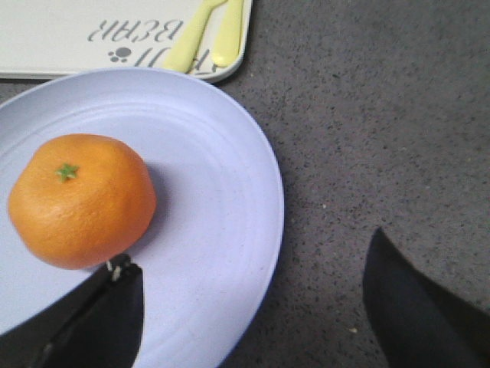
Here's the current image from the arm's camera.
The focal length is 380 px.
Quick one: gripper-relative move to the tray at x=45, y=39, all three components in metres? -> Left by 0.181 meters, up by 0.065 meters, forward by 0.262 meters
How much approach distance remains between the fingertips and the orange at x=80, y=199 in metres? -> Approximately 0.066 meters
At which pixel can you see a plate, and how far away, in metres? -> x=222, y=222, 0.231 meters
